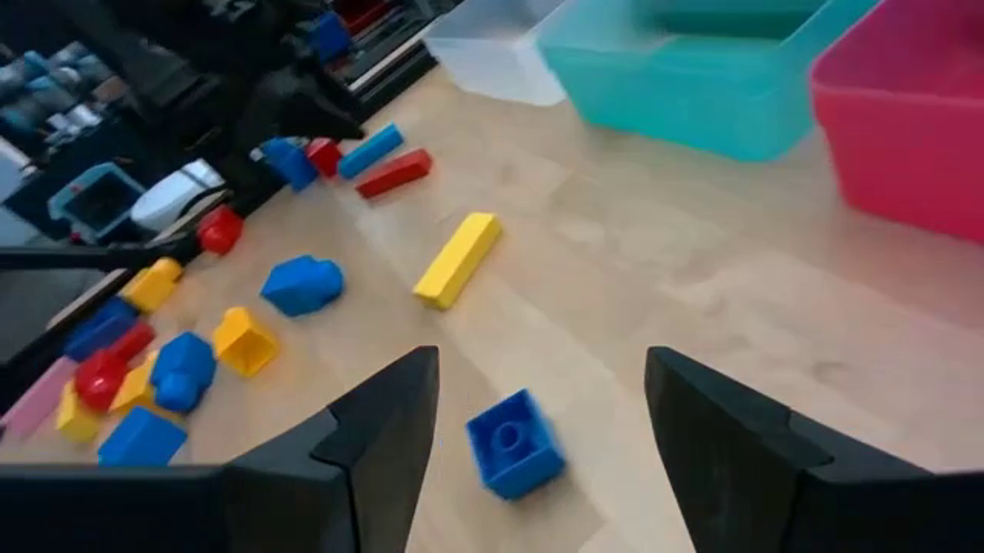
Is the arm lined up on the yellow bar at column 469, row 245, give or take 2 centimetres?
1. No
2. Yes

1

Please tell me how far I should go up or down in the gripper's own frame to center on the small blue cube at column 511, row 437.
1. 8 centimetres down
2. 8 centimetres up

1

By how much should the gripper move forward to bring its tips level with the yellow bar at column 469, row 245?
1. 22 centimetres
2. 31 centimetres
3. 15 centimetres

1

Looking at the image, does the red block at column 408, row 168 sit to the right of the end effector?
1. Yes
2. No

2

Along the gripper's forward direction, how far do the fingertips have left to the small blue cube at column 511, row 437?
1. 8 centimetres
2. 13 centimetres

1

camera to the red block at column 408, row 168 distance pls
1. 44 centimetres
2. 22 centimetres

1

